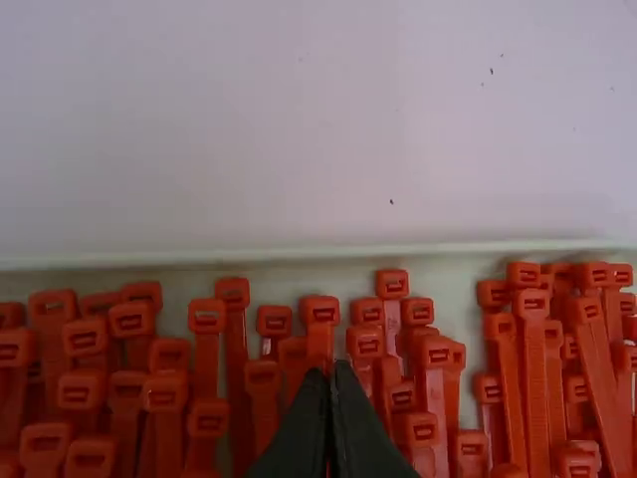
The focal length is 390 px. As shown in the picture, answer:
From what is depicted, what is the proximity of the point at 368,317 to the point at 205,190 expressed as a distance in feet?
0.200

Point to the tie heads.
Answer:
(129, 319)

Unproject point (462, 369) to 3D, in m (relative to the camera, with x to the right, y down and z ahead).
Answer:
(0.039, 0.037, 0.112)

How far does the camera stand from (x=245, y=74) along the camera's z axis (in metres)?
0.125

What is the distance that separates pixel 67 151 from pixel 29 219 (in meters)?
0.021

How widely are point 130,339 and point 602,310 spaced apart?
5.75 inches

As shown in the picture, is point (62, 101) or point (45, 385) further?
point (62, 101)

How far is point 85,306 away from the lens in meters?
0.095

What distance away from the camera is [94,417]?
0.088 m

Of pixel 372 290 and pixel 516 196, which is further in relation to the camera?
pixel 516 196

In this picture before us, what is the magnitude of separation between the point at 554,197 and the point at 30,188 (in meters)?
0.170

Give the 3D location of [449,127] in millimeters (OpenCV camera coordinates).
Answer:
(44, -41, 139)

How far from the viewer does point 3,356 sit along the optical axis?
0.281 feet

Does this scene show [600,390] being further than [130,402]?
Yes

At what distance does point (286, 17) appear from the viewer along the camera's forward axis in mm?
132

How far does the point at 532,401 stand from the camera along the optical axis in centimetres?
11.3

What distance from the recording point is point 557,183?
0.477ft

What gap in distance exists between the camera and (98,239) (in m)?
0.106
